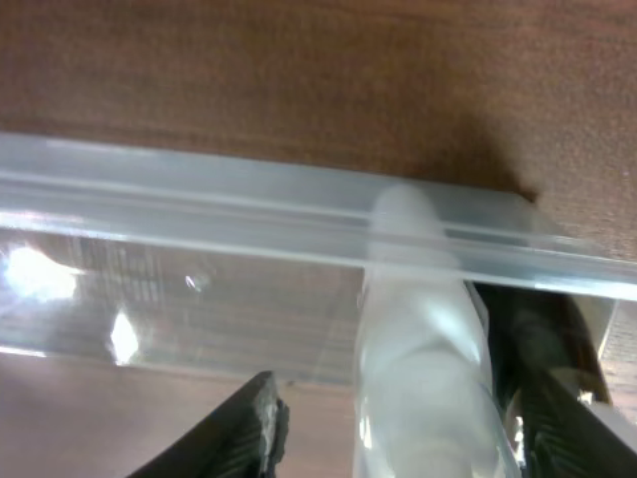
**Question:** Compute the distance along the gripper's forward axis from the finger tips to the container seen at column 163, row 264. I need it in cm.
**Answer:** 10.4 cm.

**Question:** Camera view: the container seen at column 163, row 264 left or right of the gripper?
**Answer:** Left.

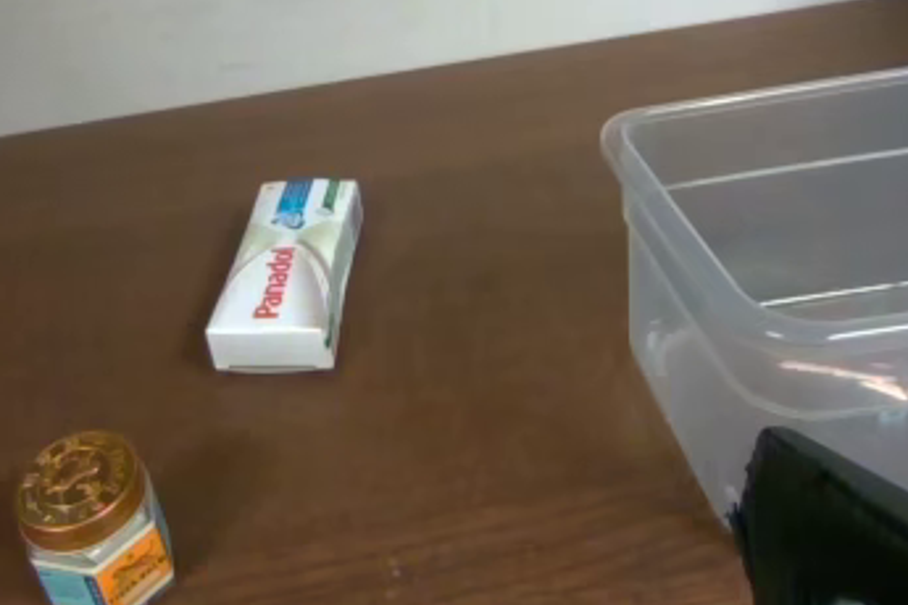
**Question:** Compute the distance along the gripper's forward axis from the finger tips to the container seen at column 904, row 224. I need it in cm.
**Answer:** 22.7 cm.

**Question:** Camera view: the container seen at column 904, row 224 left or right of the gripper?
**Answer:** Right.

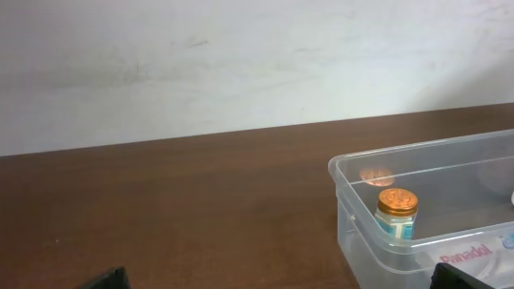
**Question:** Compute the distance along the gripper's forward axis from the finger tips to the container seen at column 459, row 172. I need it in cm.
**Answer:** 24.8 cm.

**Question:** Camera view: the container seen at column 459, row 172 left or right of the gripper?
**Answer:** Right.

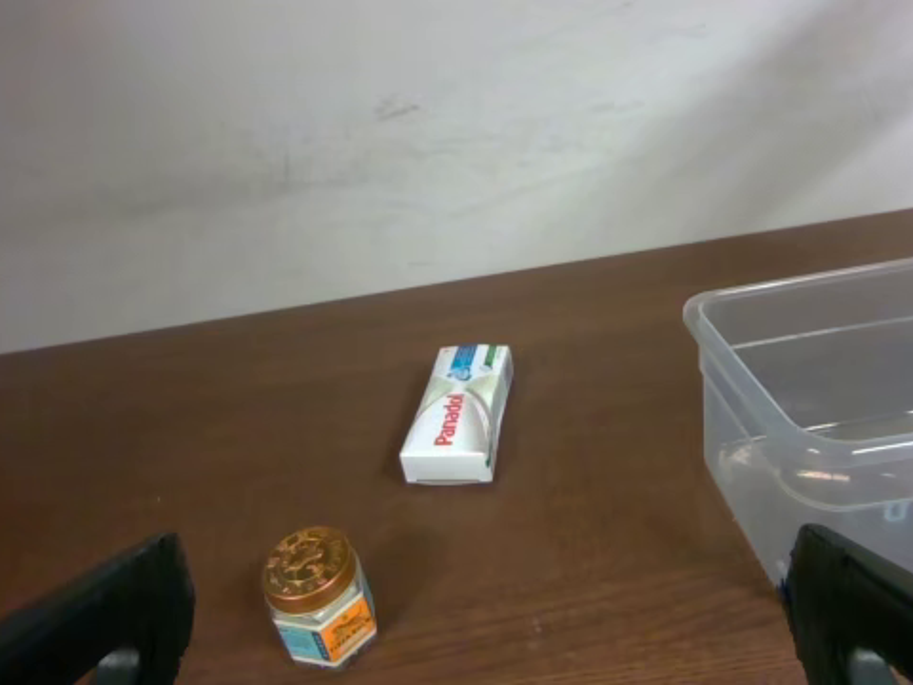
**Question:** Compute the distance along the gripper's forward axis from the finger tips to the container seen at column 904, row 406. I need it in cm.
**Answer:** 22.8 cm.

**Question:** Camera view: the container seen at column 904, row 406 left or right of the gripper?
**Answer:** Right.

